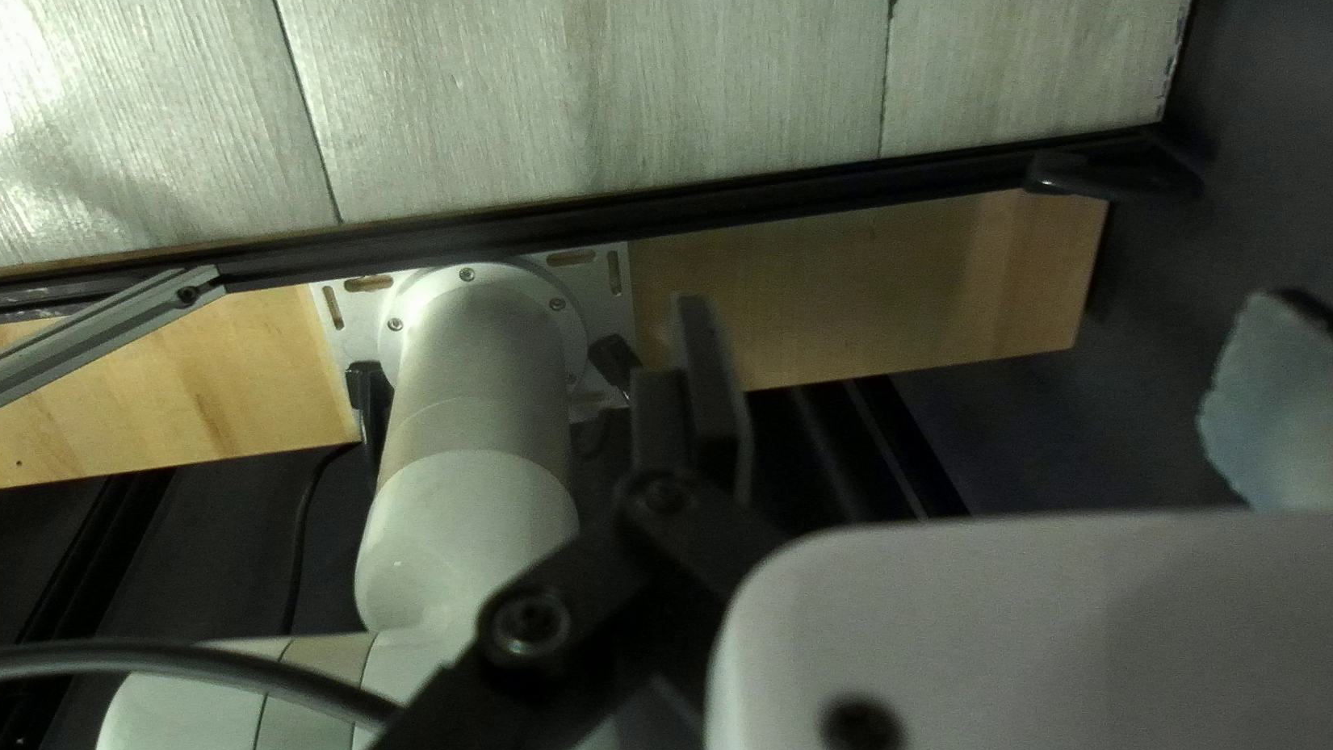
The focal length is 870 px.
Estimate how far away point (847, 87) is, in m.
0.47
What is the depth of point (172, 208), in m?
0.47
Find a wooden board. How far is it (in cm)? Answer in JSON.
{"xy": [916, 286], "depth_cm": 54.0}
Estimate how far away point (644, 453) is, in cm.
12.1
